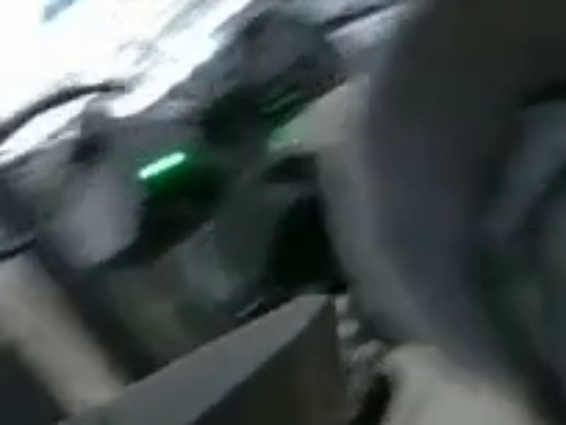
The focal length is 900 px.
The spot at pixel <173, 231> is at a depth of 17.3 in.
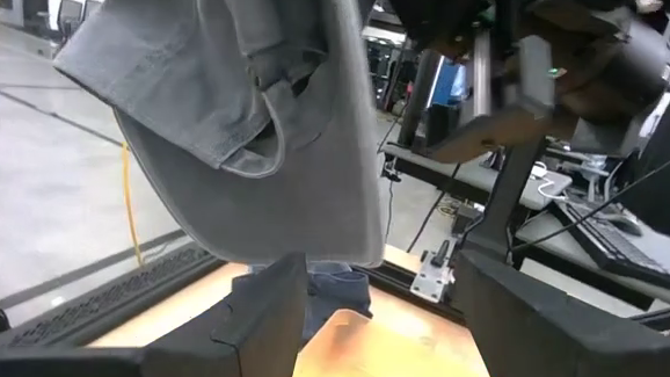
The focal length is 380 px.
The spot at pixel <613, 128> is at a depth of 8.7 in.
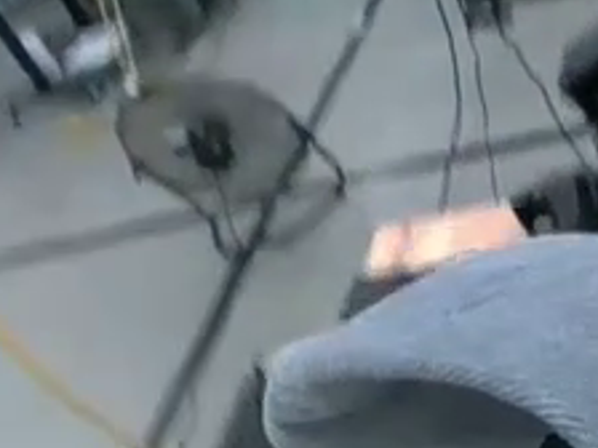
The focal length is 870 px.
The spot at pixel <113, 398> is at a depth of 101.9 in.
